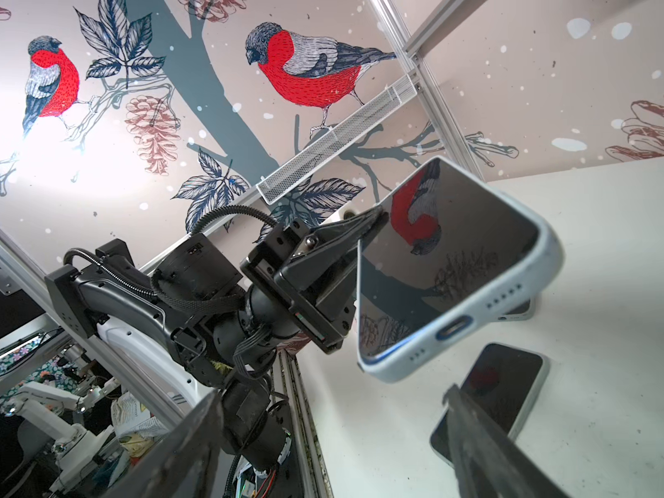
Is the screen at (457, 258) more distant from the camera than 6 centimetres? Yes.
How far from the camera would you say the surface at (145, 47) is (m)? It's roughly 0.636 metres from the lens.
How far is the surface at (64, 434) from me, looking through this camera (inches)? About 40.2 inches from the camera.
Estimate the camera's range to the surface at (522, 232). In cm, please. The camera is 8.1 centimetres from the surface at (522, 232).
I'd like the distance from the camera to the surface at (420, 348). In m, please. The depth is 0.086 metres.
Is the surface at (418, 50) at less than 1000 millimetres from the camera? Yes.
